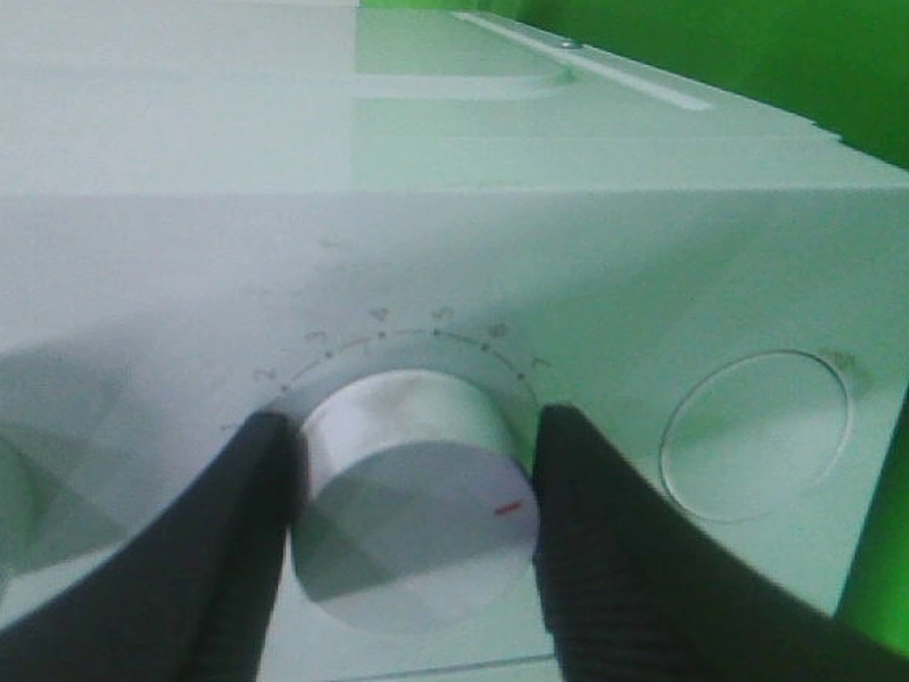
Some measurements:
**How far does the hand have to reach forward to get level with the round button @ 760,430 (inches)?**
0.4 inches

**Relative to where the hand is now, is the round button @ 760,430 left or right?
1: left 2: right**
2

